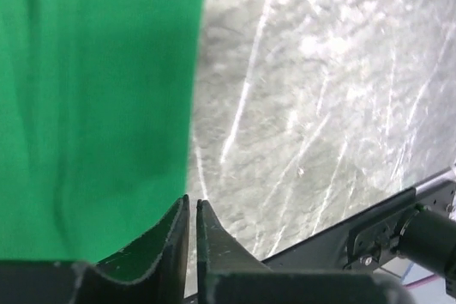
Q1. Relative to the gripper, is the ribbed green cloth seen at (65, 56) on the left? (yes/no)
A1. Yes.

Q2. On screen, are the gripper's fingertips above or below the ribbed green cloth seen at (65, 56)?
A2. Below.

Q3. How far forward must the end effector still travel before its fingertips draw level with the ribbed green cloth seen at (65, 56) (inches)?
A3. 2.4 inches.

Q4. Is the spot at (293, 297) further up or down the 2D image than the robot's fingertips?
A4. Down.

